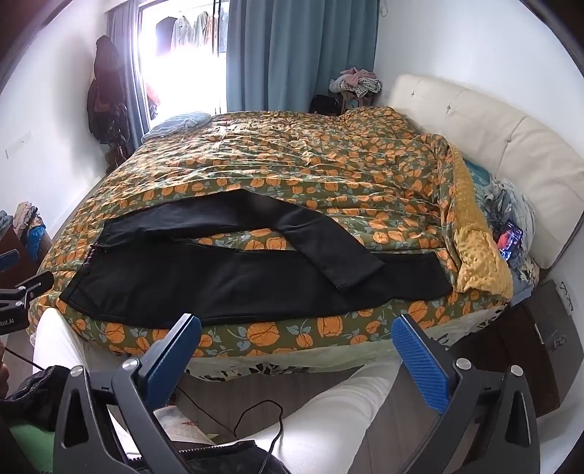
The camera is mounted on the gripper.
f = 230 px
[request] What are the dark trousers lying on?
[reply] the bed
[request] Measure how far the spot at pixel (291, 94) and the orange-patterned quilt at pixel (310, 168) are from each other. Tell me briefly.
[reply] Approximately 71.5 in.
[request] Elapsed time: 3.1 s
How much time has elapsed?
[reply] 3.1 s
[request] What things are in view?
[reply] bed, patterned cover, dark trousers, curtains, window, phone, pile of clothes, cable, gripper fingers
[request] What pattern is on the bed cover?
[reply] orange flowers and green leaves
